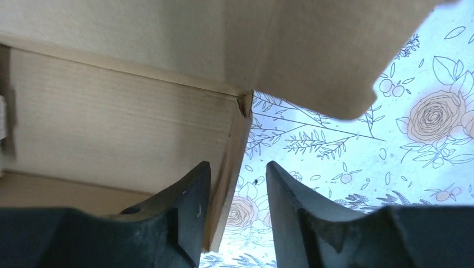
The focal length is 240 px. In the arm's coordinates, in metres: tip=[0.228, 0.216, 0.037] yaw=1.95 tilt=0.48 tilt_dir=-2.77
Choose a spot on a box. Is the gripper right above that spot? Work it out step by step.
Box: pixel (132, 76)
Going straight down, the gripper lands at: (238, 153)
Gap right in the picture ≈ -0.066 m
Gap up in the picture ≈ 0.052 m
Picture right, in the arm's axes = (cos(yaw), sin(yaw)) = (cos(1.95), sin(1.95)) = (-0.370, 0.929)
Picture up, in the arm's axes = (-sin(yaw), cos(yaw)) = (-0.929, -0.370)
Move = gap right × picture right + gap up × picture up = -0.066 × (-0.370, 0.929) + 0.052 × (-0.929, -0.370) = (-0.024, -0.081) m
Target = tip + move = (0.228, 0.216) + (-0.024, -0.081) = (0.204, 0.135) m
Distance to move = √((-0.024)² + (-0.081)²) = 0.084 m
Lined up (within 0.02 m)? 0.084 ≥ 0.02, so no
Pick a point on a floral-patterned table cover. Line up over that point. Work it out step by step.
Floral-patterned table cover: pixel (392, 157)
Going straight down, the gripper lands at: (238, 153)
Gap right in the picture ≈ 0.121 m
Gap up in the picture ≈ -0.014 m
Picture right, in the arm's axes = (cos(yaw), sin(yaw)) = (cos(1.95), sin(1.95)) = (-0.370, 0.929)
Picture up, in the arm's axes = (-sin(yaw), cos(yaw)) = (-0.929, -0.370)
Move = gap right × picture right + gap up × picture up = 0.121 × (-0.370, 0.929) + (-0.014) × (-0.929, -0.370) = (-0.032, 0.118) m
Target = tip + move = (0.228, 0.216) + (-0.032, 0.118) = (0.196, 0.334) m
Distance to move = √((-0.032)² + 0.118²) = 0.122 m
Lined up before moving (within 0.02 m)? 0.122 ≥ 0.02, so no
